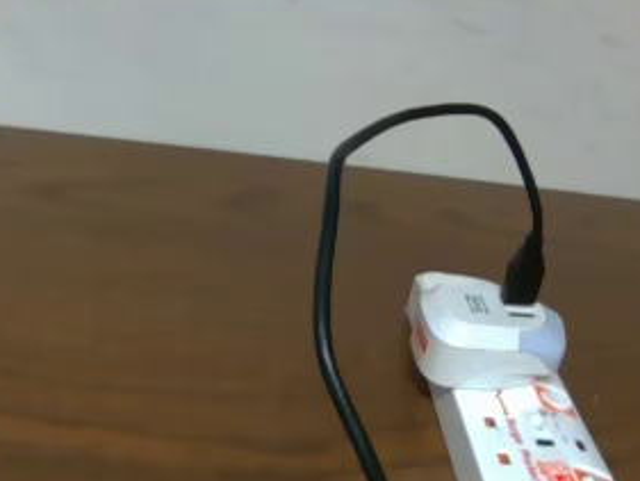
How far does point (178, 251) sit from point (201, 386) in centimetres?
12.7

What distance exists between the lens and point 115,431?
1.053ft

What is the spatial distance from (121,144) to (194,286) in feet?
0.704

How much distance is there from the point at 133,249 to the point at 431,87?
28.2 centimetres

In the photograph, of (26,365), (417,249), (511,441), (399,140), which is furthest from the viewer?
(399,140)

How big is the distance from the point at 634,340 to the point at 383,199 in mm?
206

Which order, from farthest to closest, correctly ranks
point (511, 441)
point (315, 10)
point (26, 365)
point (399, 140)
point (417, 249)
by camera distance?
point (399, 140)
point (315, 10)
point (417, 249)
point (26, 365)
point (511, 441)

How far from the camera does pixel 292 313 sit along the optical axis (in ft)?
1.371

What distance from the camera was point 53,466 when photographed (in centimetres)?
30.0

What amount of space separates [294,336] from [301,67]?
0.871 ft

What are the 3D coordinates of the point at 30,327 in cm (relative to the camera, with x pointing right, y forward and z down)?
(-15.1, 37.8, 4.5)

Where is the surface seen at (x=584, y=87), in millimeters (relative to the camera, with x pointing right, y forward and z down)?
(214, 611, -123)

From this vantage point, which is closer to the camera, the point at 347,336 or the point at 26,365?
the point at 26,365

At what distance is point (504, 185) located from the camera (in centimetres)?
61.4

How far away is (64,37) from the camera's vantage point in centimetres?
56.4

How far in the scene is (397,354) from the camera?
15.58 inches

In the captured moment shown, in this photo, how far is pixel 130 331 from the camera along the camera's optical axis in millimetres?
385

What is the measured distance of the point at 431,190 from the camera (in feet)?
1.927

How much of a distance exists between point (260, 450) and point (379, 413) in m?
0.063

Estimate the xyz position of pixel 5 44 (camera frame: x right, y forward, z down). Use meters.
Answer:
(-0.241, 0.563, -0.150)

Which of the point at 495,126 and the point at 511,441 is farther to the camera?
the point at 495,126

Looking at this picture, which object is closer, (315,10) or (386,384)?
(386,384)

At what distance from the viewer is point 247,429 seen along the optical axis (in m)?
0.333
